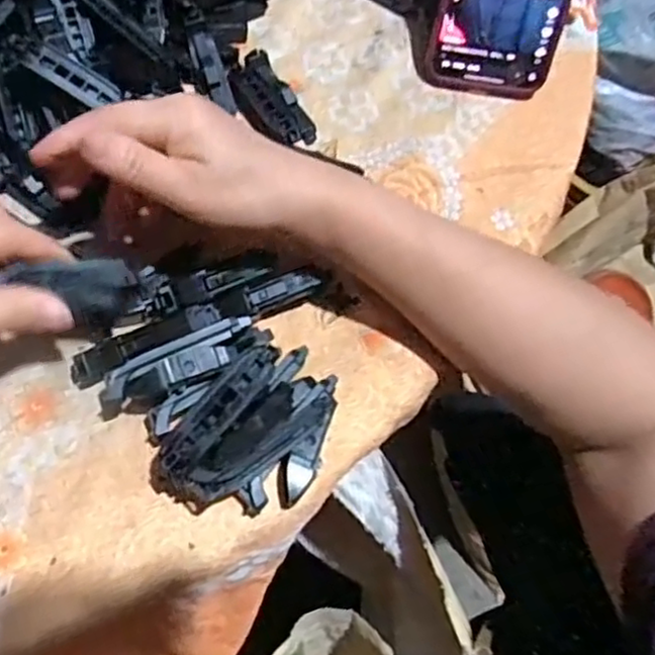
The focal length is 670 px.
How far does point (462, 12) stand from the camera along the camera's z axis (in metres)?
0.429

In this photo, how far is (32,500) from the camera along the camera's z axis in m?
0.304

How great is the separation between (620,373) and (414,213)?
0.389 ft

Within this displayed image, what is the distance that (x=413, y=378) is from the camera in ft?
1.195

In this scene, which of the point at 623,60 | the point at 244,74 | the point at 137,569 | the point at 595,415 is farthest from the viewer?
the point at 623,60

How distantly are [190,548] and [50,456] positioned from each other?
0.262 feet

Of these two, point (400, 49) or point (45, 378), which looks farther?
point (400, 49)

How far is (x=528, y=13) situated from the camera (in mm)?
430

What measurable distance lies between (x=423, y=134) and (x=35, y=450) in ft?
0.979

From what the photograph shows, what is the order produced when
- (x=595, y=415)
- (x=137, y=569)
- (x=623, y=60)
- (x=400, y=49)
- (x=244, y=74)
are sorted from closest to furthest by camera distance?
1. (x=137, y=569)
2. (x=595, y=415)
3. (x=244, y=74)
4. (x=400, y=49)
5. (x=623, y=60)

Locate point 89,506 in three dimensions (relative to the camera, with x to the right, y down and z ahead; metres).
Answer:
(-0.111, 0.083, 0.307)

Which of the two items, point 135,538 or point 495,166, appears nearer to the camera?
point 135,538

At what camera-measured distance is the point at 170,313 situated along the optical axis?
331 millimetres

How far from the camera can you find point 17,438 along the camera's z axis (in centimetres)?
31.4

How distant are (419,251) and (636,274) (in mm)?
521

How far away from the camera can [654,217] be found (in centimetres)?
70.3

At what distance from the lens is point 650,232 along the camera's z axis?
74.3 centimetres

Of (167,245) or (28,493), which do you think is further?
(167,245)

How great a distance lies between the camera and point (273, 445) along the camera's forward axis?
30.9 cm

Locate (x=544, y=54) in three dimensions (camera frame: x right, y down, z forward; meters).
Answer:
(0.135, -0.175, 0.440)

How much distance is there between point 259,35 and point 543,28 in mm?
181

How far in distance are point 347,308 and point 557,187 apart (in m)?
0.160

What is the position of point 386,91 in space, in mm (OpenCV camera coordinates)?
(38, -158, 447)
